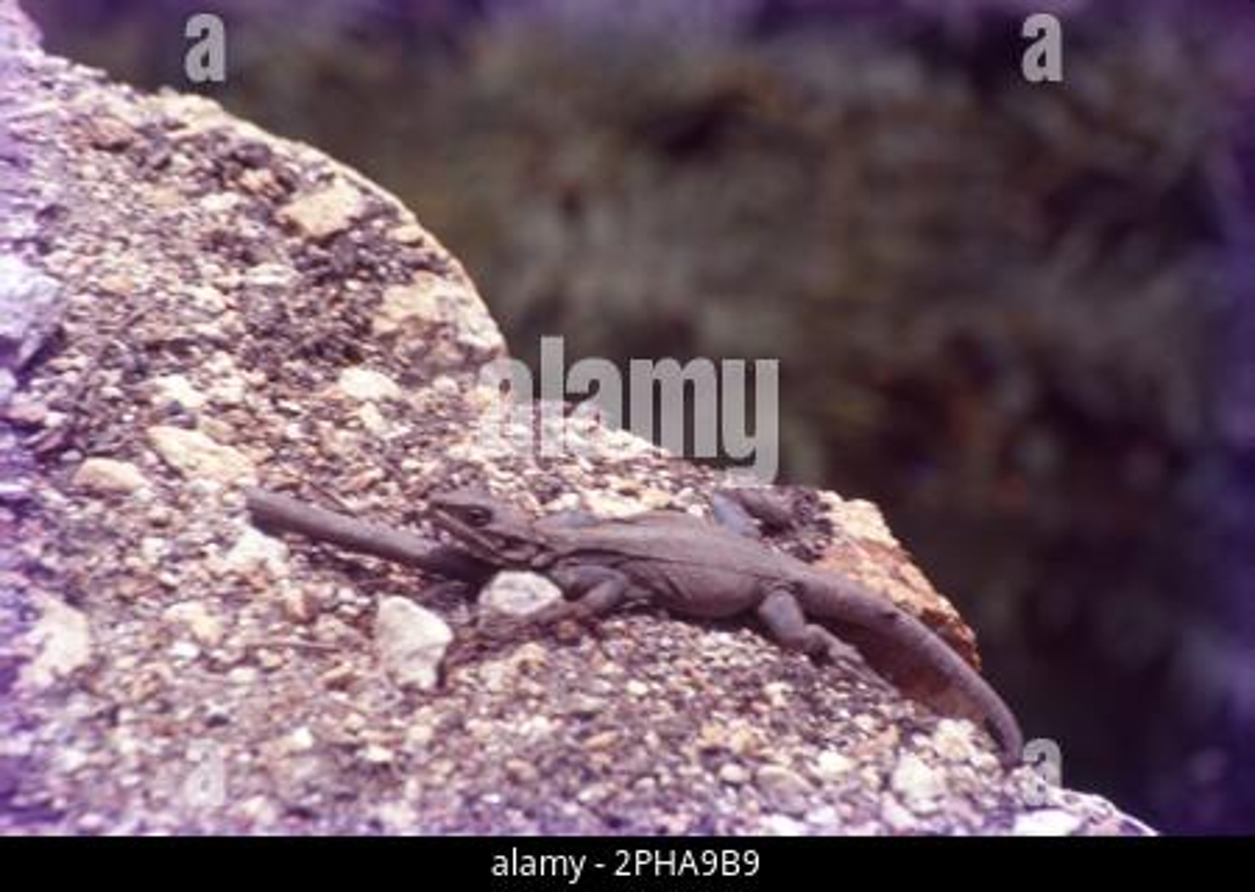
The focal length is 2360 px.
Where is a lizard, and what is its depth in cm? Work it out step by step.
Position in the image: (656, 575)
Edge pixels: (255, 491), (1013, 714)
Size in the image = sqrt((1013 - 255)^2 + (714 - 491)^2) = 790 px
Real size ≈ 26.4 cm
Depth = focal length * real size / size in the image = 2360 * 26.4 / 790 = 78.9 cm
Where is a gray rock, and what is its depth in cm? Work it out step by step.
Position in the image: (411, 642)
Edge pixels: (391, 597), (428, 689)
Size in the image = sqrt((428 - 391)^2 + (689 - 597)^2) = 99 px
Real size ≈ 3.0 cm
Depth = focal length * real size / size in the image = 2360 * 3.0 / 99 = 71.5 cm
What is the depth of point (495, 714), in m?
0.714
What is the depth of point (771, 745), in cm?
72.5
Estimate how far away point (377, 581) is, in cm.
75.2
